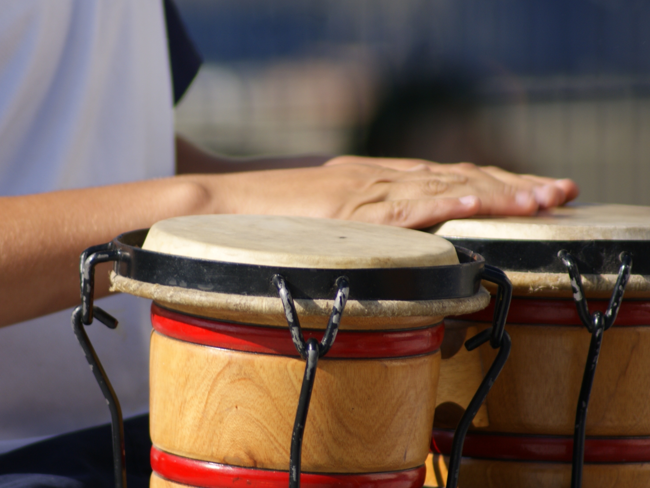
the black metal rim at 297,278 camera range - 716 millimeters
the curved metal hardware at 499,340 z-depth - 774 millimeters
straight-line distance the curved metal hardware at 499,340 to the black metal rim at 297,278 - 127 millimeters
depth at the wooden drum shell at 264,420 - 739 millimeters
the small bongo drum at 269,376 depth - 734 millimeters
camera-to-pixel 200,317 distance - 748 millimeters
estimated depth of pixel 36,285 - 844 millimeters
